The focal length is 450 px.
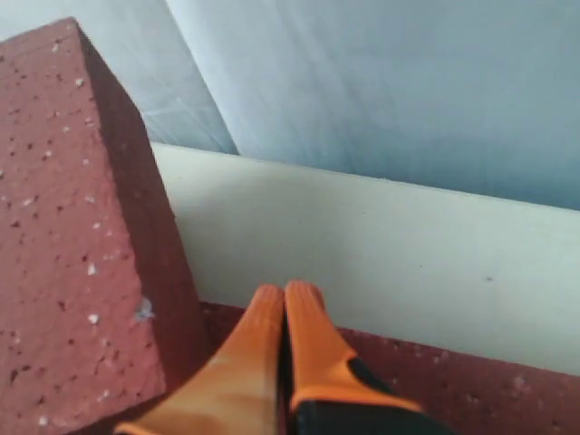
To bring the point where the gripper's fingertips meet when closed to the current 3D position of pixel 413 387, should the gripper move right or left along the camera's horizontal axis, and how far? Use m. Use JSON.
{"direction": "right", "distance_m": 0.037}

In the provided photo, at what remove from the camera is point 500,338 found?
0.18 metres

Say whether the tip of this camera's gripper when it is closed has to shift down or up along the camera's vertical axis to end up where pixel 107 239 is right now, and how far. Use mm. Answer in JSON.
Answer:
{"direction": "up", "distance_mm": 22}

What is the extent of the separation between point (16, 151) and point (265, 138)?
148mm

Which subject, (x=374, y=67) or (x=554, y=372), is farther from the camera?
(x=374, y=67)

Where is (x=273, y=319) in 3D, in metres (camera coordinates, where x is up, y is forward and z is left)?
(-0.026, 0.095, 0.003)

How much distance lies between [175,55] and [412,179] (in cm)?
14.0

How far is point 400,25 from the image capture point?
0.576 feet

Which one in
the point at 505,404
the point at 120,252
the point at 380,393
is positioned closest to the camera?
the point at 380,393

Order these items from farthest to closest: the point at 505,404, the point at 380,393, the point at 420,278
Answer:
the point at 420,278 > the point at 505,404 > the point at 380,393

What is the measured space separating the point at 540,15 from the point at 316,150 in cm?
12.3

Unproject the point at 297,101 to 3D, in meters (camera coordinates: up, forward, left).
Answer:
(0.049, 0.226, -0.005)

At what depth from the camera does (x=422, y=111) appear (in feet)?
0.68

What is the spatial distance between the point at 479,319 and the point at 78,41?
17.9 cm

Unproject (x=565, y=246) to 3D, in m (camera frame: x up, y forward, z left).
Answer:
(-0.020, 0.194, -0.119)

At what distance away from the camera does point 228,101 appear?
24.3cm

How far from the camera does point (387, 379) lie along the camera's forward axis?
134 millimetres

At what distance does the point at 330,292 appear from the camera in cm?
19.5

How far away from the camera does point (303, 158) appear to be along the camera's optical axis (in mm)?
258

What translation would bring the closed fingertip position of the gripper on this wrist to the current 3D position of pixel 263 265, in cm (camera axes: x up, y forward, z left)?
(0.1, 8.4, 1.1)

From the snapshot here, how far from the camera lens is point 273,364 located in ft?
0.26

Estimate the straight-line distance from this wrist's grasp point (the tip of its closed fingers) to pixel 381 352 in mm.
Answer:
37

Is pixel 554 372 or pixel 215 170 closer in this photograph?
pixel 554 372

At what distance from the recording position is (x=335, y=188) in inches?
8.52

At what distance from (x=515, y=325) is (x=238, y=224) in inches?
4.95

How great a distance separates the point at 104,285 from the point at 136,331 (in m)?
0.01
